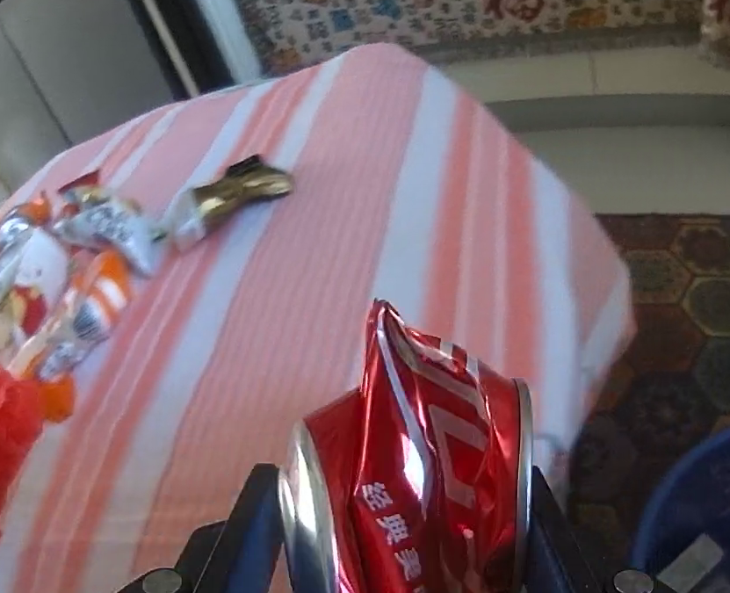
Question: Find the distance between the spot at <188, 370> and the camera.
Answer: Around 26.9 cm

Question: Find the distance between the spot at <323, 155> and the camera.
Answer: Around 37.2 cm

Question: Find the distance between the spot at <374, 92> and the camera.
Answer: Around 41.4 cm

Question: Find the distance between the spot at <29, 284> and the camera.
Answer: Around 31.8 cm

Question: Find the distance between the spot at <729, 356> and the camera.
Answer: Around 65.3 cm

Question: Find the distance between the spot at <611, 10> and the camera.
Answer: Around 85.6 cm

